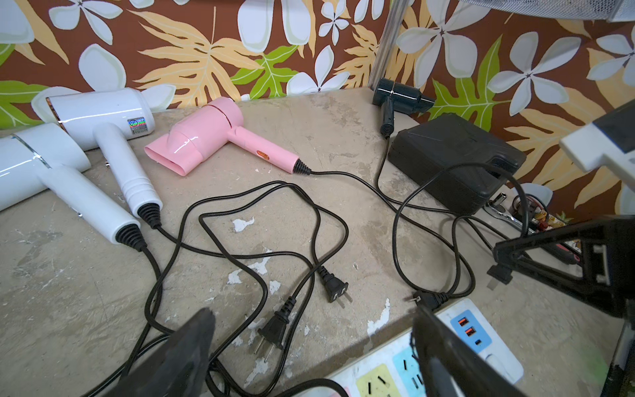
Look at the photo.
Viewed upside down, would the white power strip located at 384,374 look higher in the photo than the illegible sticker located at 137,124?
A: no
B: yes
B: yes
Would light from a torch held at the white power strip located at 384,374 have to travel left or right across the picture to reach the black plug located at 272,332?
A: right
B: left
B: left
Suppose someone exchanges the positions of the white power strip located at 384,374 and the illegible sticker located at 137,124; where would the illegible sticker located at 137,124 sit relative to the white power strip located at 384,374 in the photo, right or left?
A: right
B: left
A: right
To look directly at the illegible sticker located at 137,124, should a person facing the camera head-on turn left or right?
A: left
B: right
B: right
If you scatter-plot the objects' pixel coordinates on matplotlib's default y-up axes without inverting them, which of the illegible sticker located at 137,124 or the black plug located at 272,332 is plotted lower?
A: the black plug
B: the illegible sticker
B: the illegible sticker
